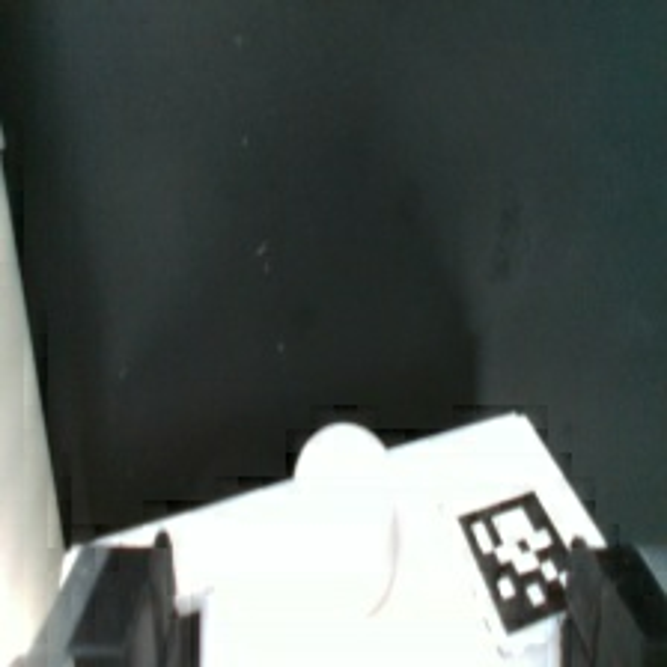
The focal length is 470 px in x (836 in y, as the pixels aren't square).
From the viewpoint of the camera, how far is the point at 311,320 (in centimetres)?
12.4

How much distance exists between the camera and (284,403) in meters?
0.126

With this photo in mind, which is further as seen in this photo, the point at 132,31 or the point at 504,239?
the point at 504,239

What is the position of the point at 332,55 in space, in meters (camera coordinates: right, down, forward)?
(-0.002, -0.037, 0.113)

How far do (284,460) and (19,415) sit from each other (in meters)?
0.061

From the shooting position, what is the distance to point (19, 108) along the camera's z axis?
0.325 feet

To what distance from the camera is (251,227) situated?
11.5cm

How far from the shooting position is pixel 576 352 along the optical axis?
0.488ft

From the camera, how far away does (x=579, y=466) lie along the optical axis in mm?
158

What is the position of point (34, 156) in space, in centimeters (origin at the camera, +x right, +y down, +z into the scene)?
(-6.5, -2.1, 10.1)

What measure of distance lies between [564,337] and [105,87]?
13.2 centimetres

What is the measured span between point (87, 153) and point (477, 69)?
0.095m

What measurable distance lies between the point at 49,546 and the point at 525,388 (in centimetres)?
13.2

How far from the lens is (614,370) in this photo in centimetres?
15.4

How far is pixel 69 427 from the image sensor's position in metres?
0.113

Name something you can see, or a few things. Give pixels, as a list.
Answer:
- small white knobbed plastic tray (343, 552)

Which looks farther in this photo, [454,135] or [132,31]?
[454,135]
